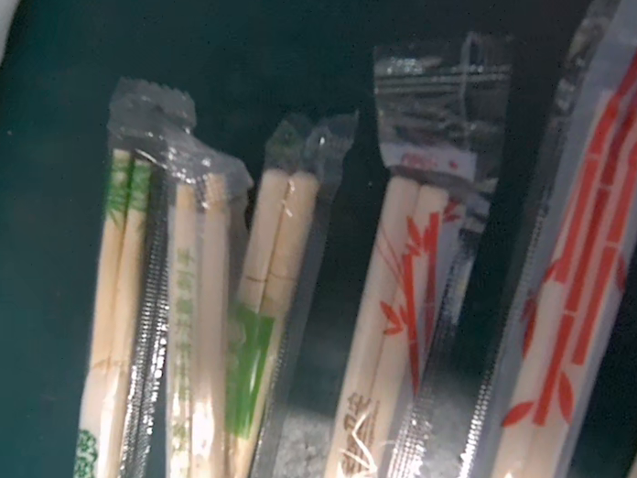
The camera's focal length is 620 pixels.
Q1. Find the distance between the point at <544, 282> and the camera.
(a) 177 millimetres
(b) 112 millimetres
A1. b

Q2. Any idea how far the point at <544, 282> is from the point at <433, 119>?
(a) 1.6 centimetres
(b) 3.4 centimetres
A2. b

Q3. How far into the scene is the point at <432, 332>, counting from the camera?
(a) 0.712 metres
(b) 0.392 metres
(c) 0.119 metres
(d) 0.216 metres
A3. c

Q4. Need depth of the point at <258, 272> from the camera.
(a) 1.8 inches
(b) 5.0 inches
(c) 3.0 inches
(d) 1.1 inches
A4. b

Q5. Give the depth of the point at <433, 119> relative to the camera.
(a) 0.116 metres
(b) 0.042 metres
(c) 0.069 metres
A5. a

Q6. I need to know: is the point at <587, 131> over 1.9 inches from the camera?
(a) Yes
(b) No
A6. a

